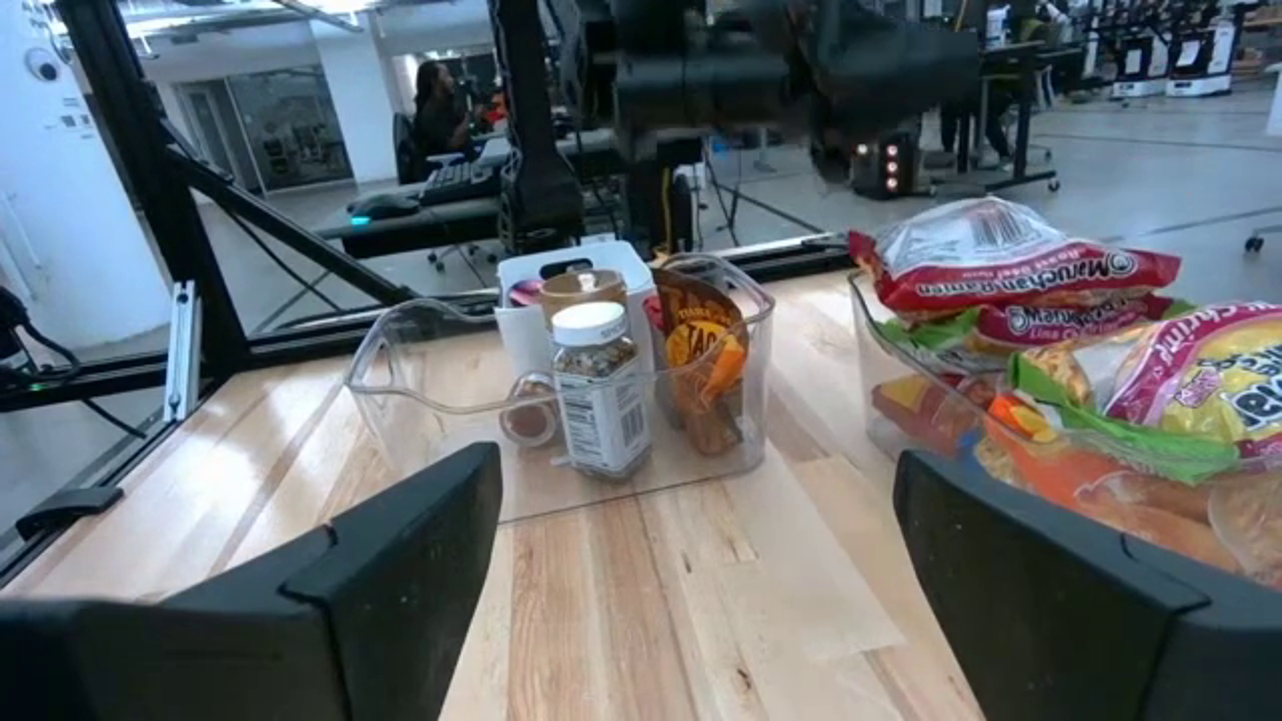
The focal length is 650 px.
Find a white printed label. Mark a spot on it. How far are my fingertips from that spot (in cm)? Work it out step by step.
Where the fingertips would meet: at (705, 475), depth ≈ 10.9 cm
White printed label: at (603, 413), depth ≈ 38.9 cm
Forward = object depth - fingertip depth = 38.9 - 10.9 = 28.0 cm
Right of the fingertips ≈ -3.4 cm
Down from the fingertips ≈ 1.1 cm
Total distance = sqrt(forward^2 + right^2 + down^2) = sqrt(28.0^2 + (-3.4)^2 + 1.1^2) = 28.2 cm
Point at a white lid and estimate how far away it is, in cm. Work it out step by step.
Pixel: (589, 323)
Edge pixels: (553, 324), (625, 324)
Size in pixels = 625 - 553 = 72 px
Actual size ≈ 4.3 cm
Distance from the camera = focal length * actual size / size in pixels = 650 * 4.3 / 72 = 38.8 cm
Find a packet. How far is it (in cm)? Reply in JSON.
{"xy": [976, 253], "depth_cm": 34.7}
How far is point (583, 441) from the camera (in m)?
0.401
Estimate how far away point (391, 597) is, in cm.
6.9
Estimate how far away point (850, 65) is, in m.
0.325
